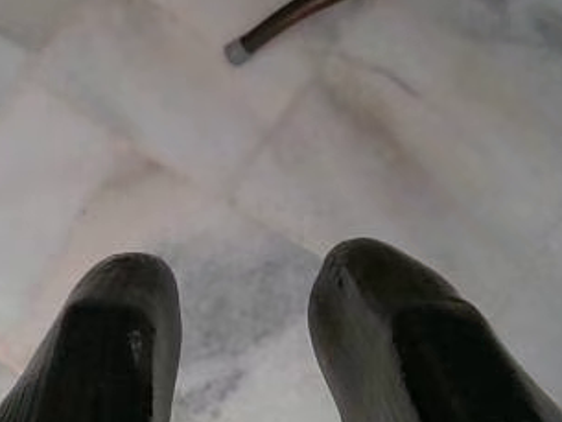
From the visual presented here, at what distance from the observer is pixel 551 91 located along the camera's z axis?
2.717 feet

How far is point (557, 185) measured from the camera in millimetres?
785

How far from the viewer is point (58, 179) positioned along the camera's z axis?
0.791 meters

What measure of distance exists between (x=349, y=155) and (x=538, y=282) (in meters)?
0.221

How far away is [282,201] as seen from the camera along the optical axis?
77.6 cm

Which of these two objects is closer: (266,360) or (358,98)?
(266,360)

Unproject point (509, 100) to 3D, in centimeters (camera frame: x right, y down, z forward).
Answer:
(23.8, -11.6, 82.2)

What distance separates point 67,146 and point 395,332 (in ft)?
2.543

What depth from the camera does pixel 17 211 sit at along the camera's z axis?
0.780 meters

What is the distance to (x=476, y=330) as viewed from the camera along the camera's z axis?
74 mm

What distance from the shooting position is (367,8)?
852 mm

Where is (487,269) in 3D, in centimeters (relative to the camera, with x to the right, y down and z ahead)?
(19.7, 5.8, 74.8)

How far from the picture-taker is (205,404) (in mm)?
705

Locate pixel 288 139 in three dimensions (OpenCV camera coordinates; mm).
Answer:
(7, -75, 800)

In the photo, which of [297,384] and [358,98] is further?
[358,98]

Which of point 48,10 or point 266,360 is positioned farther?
point 48,10

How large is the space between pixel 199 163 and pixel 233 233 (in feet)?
0.285

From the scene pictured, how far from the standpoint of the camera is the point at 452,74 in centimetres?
83.0

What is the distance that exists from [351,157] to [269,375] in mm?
240

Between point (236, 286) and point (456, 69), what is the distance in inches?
13.22

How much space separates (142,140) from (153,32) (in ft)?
0.439
